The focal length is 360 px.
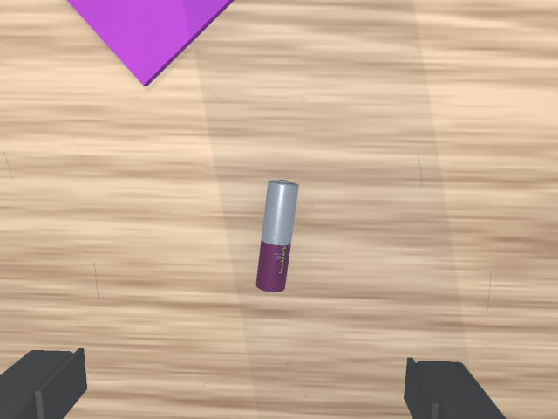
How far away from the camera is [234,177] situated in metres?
0.22

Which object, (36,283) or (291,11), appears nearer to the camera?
(291,11)

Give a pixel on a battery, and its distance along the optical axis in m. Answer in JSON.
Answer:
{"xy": [276, 235], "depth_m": 0.209}

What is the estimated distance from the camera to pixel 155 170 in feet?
0.73

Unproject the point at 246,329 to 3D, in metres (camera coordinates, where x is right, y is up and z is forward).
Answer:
(-0.022, -0.079, 0.240)

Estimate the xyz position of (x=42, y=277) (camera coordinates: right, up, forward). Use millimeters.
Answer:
(-155, -44, 237)

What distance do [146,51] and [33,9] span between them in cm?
7.1

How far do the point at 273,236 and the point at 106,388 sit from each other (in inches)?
6.40

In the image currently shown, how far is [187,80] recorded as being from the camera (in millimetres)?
213

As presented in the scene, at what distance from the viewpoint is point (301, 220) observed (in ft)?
0.74

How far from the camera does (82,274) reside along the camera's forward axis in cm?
23.6

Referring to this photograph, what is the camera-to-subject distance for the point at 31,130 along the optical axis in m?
0.22

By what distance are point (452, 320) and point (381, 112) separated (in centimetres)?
14.1

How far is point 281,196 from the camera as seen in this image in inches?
8.09

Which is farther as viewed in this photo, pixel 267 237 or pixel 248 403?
pixel 248 403

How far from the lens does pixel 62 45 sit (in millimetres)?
211

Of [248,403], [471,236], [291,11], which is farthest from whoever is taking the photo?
[248,403]

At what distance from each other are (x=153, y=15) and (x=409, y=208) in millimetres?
186
